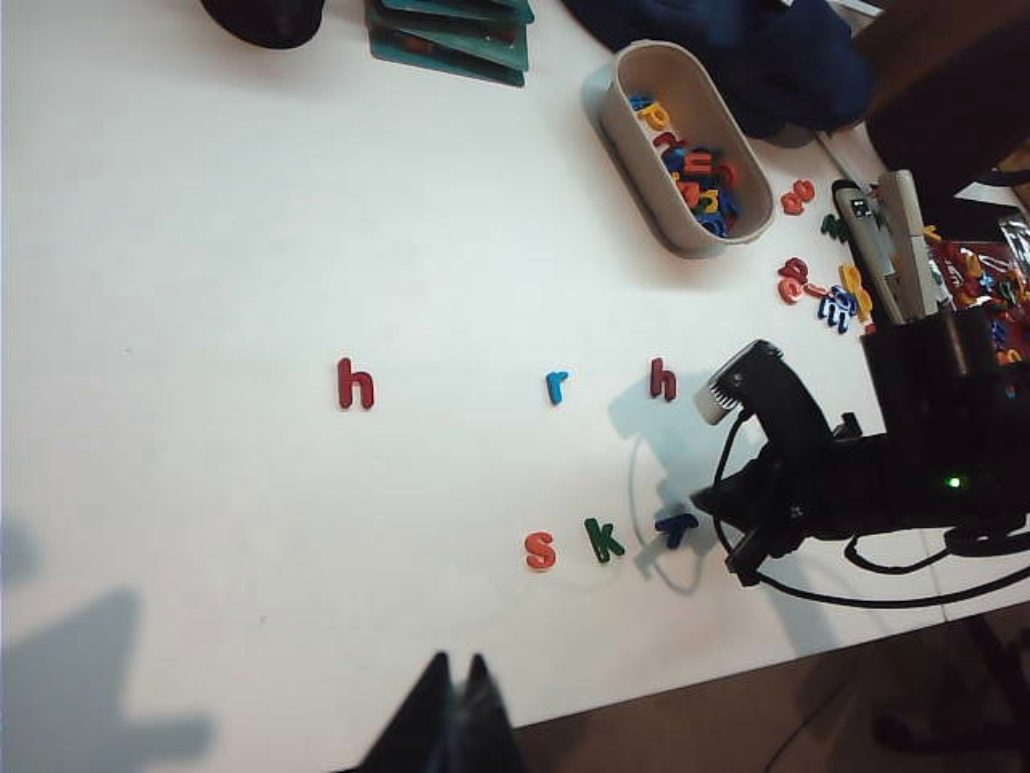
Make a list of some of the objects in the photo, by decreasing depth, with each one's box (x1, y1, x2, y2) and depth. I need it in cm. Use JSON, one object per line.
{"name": "beige plastic container", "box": [600, 40, 774, 251], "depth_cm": 65.9}
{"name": "dark blue cap", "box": [563, 0, 874, 135], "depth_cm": 65.0}
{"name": "red letter h", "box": [650, 358, 676, 401], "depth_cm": 57.9}
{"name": "red letter s", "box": [525, 531, 557, 570], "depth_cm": 48.2}
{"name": "red letter h", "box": [338, 358, 375, 409], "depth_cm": 45.8}

